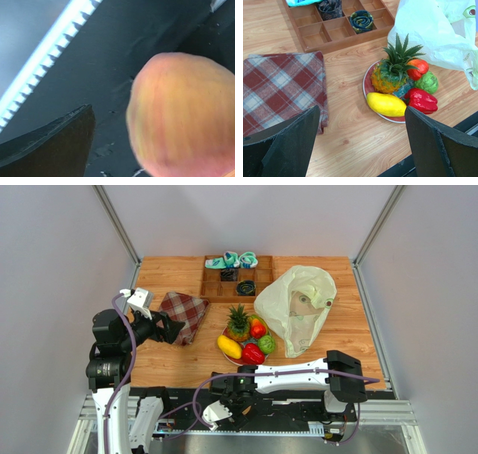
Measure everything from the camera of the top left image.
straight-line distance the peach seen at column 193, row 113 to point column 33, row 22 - 121 mm
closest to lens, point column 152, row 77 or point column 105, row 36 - point column 152, row 77
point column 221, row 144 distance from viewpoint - 132 mm
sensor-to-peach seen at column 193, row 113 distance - 132 mm
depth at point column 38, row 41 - 197 mm
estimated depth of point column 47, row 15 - 186 mm
